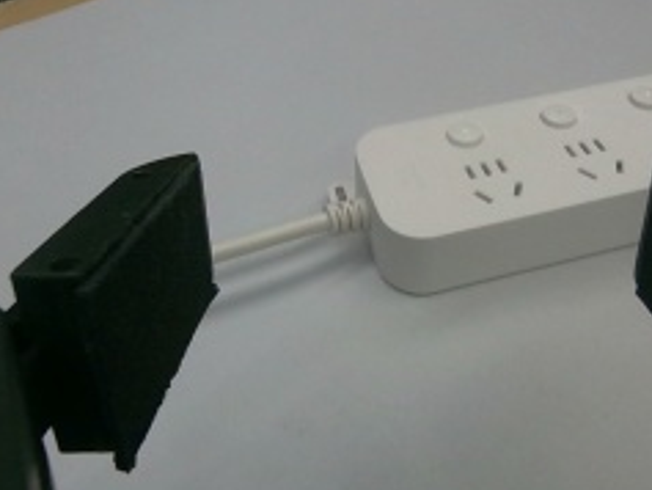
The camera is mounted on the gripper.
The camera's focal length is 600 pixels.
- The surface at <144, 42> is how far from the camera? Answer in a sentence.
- In camera coordinates, the surface at <144, 42> has a depth of 39.9 cm.
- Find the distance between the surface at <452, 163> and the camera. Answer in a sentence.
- From where the picture was taken, the surface at <452, 163> is about 23.2 cm away.
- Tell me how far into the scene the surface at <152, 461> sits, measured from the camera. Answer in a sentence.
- The surface at <152, 461> is at a depth of 19.6 cm.
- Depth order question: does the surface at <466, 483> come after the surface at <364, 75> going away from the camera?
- no
